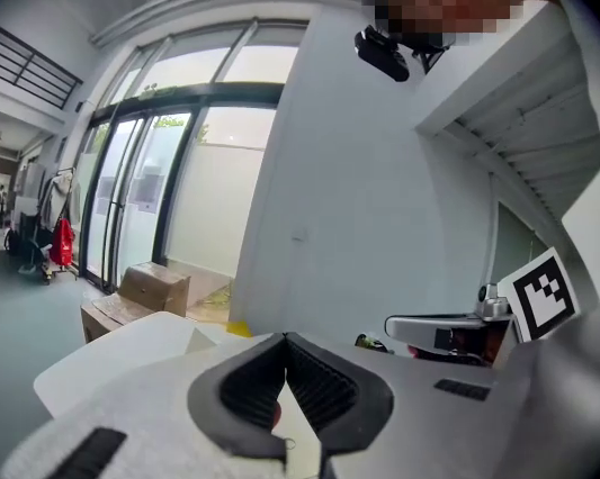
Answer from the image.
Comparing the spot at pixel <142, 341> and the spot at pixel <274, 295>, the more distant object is the spot at pixel <274, 295>.
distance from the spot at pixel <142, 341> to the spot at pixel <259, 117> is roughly 197 centimeters
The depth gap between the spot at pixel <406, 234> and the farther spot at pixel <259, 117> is 32 centimeters.
